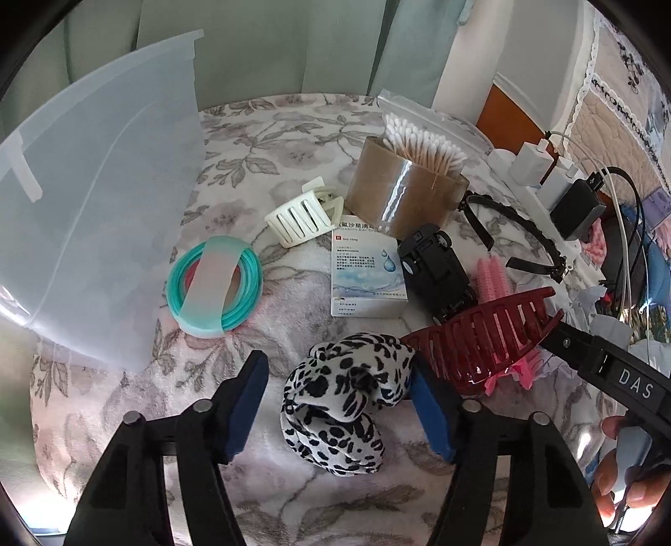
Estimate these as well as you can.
As seen in the frame, should the black-and-white leopard-print fabric scrunchie be carried up or down to reach the white clip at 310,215?
up

To end up at the black-and-white leopard-print fabric scrunchie, does the small box at 367,274 have to move farther from the camera or closer to it?
closer

Is the measured width of the white clip below 1 cm? (yes/no)
no

In the image, should the small box at 367,274 move up or down to reach the black-and-white leopard-print fabric scrunchie?
down

If the white clip stays put, does the black-and-white leopard-print fabric scrunchie need a nudge closer to the camera or farther from the camera to meet it?
farther

